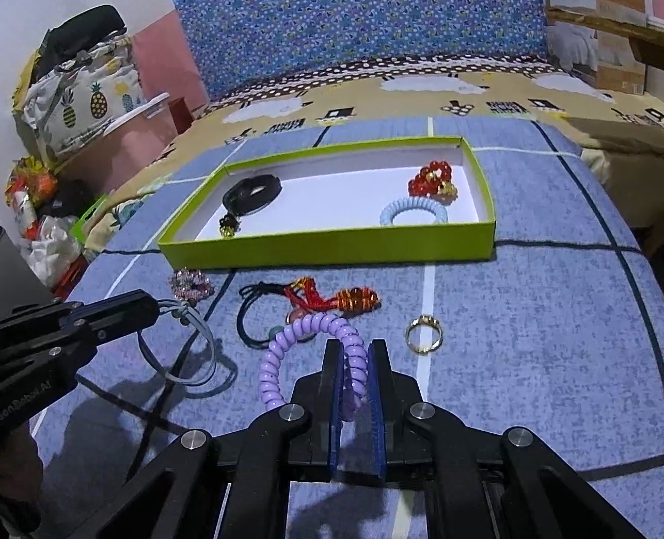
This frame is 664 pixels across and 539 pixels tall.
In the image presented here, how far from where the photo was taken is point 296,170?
0.345 meters

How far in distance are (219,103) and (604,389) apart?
1.559 m

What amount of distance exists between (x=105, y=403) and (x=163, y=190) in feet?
1.182

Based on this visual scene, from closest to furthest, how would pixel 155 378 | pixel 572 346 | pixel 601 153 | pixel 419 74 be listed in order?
pixel 572 346
pixel 155 378
pixel 601 153
pixel 419 74

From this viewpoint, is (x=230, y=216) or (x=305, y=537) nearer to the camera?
(x=305, y=537)

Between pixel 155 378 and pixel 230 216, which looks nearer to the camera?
pixel 155 378

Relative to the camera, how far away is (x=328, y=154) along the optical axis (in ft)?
1.075

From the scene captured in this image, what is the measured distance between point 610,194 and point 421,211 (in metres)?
0.504

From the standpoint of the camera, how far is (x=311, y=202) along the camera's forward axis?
30.3cm

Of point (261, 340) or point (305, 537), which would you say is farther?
point (261, 340)

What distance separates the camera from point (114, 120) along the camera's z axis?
84.6 centimetres

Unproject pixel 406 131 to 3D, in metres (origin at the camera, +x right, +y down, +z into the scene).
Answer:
(0.096, -0.182, 0.384)

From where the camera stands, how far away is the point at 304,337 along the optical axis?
19.2cm

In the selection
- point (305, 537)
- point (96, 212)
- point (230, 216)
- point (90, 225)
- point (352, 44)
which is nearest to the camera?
point (305, 537)

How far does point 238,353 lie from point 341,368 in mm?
112

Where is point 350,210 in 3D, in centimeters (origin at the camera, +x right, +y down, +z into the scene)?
(1.6, -5.2, 27.9)

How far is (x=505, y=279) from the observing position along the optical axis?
0.185 m

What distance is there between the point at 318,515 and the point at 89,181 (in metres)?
1.354

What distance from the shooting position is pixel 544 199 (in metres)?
0.231

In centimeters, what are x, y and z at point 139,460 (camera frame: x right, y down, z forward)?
(-12.0, 11.6, 14.2)

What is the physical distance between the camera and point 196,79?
1302 mm

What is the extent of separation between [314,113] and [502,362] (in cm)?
79.4

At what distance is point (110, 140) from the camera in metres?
0.868
